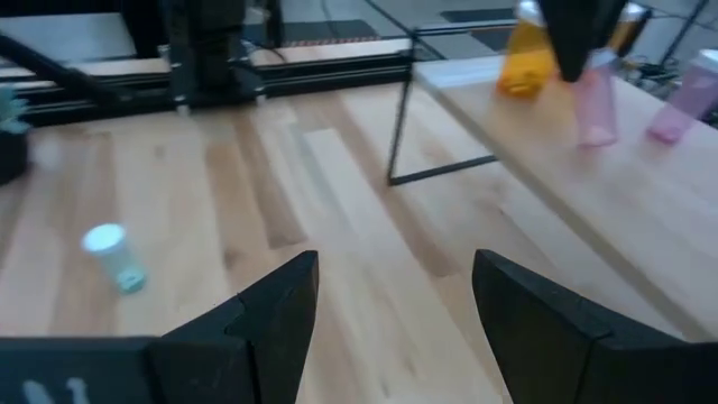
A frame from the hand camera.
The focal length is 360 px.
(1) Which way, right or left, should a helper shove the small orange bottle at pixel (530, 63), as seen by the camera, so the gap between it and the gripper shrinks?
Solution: Left
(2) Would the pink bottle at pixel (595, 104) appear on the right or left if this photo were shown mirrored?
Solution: Left
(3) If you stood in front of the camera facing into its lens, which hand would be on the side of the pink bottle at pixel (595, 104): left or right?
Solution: Left
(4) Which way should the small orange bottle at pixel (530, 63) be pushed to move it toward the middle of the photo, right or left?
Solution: Left
